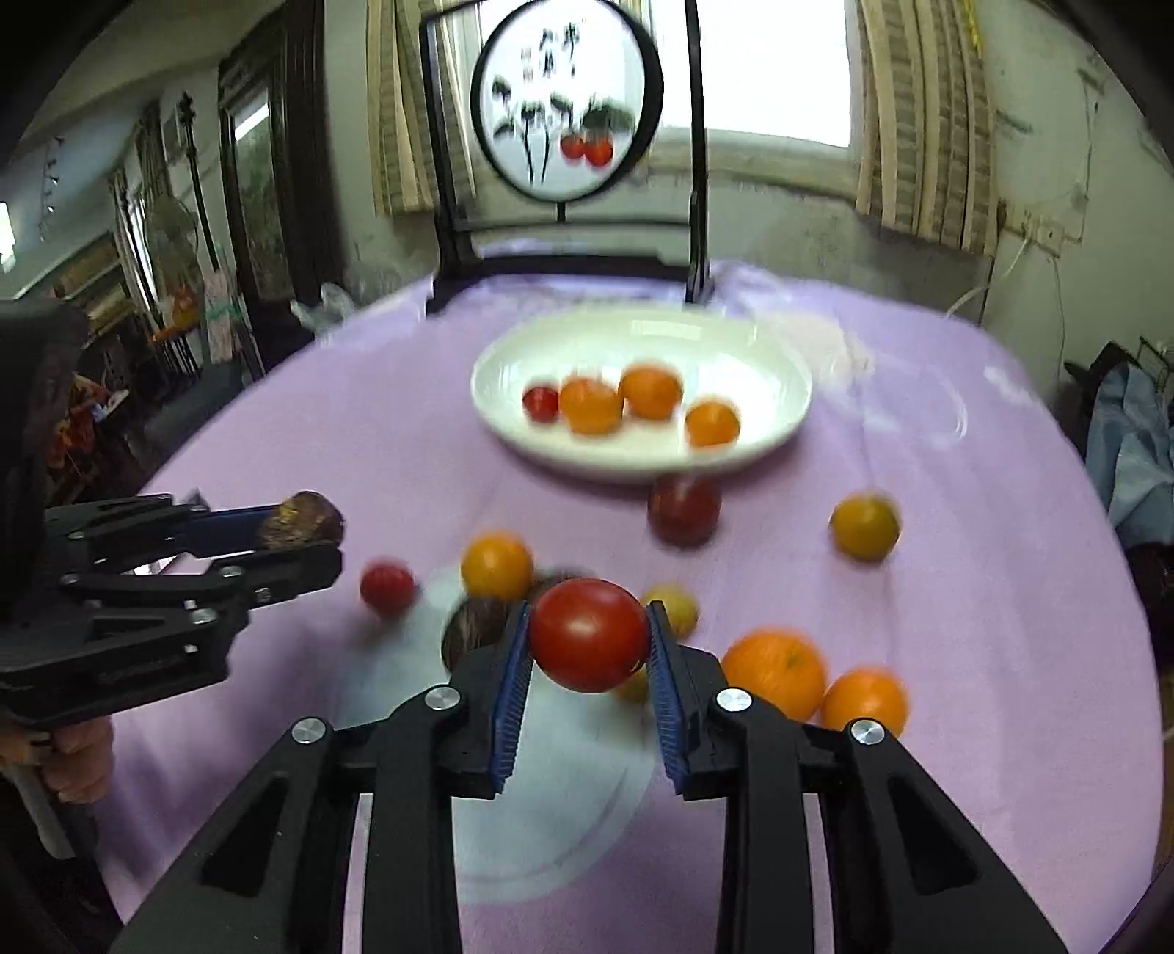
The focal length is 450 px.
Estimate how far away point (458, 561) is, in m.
0.243
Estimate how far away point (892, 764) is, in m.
0.050
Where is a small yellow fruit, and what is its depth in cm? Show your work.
Pixel: (682, 610)
Edge pixels: (654, 585), (694, 628)
Apparent size = sqrt((694 - 654)**2 + (628 - 585)**2) = 59 px
Physical size ~ 2.6 cm
Depth = focal length * physical size / apparent size = 450 * 2.6 / 59 = 19.8 cm
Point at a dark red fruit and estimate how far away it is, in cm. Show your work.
Pixel: (682, 501)
Edge pixels: (648, 510), (719, 510)
Apparent size = 719 - 648 = 71 px
Physical size ~ 3.7 cm
Depth = focal length * physical size / apparent size = 450 * 3.7 / 71 = 23.5 cm
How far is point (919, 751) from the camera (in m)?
0.137
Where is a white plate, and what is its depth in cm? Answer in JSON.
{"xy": [739, 362], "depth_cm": 36.7}
